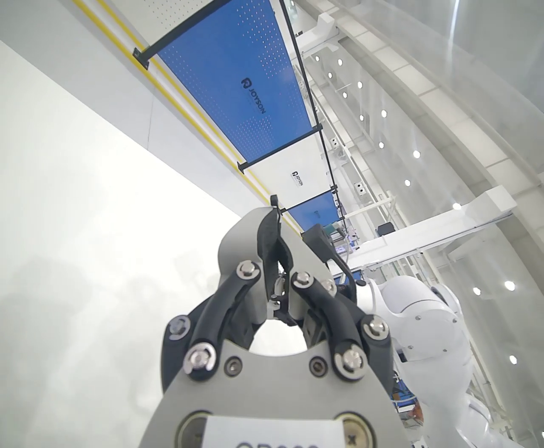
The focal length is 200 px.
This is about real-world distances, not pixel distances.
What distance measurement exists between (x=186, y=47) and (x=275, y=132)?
1070mm

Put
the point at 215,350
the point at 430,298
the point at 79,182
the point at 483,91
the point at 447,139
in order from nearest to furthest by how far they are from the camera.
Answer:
the point at 215,350 → the point at 79,182 → the point at 430,298 → the point at 483,91 → the point at 447,139

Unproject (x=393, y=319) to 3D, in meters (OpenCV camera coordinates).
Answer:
(0.151, 0.123, 0.257)

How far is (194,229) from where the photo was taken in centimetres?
37.5

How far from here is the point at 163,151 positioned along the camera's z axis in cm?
130.8

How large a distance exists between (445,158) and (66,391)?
547.3cm

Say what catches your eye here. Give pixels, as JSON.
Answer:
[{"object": "held zip tie", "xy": [274, 200]}]

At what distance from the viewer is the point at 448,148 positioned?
3862mm

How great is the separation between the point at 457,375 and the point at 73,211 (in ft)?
1.59

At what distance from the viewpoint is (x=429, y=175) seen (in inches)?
169.85

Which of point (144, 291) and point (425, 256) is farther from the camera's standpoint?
point (425, 256)

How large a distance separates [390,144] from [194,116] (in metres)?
4.91

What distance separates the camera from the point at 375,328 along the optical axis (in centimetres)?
7.0

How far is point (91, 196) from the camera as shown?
21.8 centimetres

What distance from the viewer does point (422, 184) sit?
4.51 metres

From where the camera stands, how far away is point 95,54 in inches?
39.03

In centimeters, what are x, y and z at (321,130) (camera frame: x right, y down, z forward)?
(52.0, -109.9, 234.6)

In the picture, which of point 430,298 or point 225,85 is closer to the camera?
point 430,298
